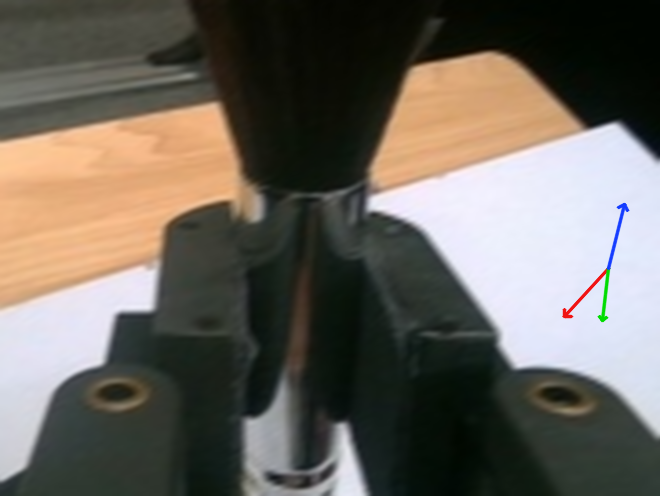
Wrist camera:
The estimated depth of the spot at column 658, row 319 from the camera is 47.5 centimeters.
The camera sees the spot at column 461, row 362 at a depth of 7.7 centimeters.
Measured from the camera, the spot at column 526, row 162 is 52.1 centimeters away.
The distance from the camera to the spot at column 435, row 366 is 7.7 centimeters.
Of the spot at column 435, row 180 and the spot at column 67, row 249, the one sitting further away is the spot at column 435, row 180.
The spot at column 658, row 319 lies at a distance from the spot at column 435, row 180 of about 14.6 centimeters.
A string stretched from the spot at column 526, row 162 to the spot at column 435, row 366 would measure 46.3 centimeters.
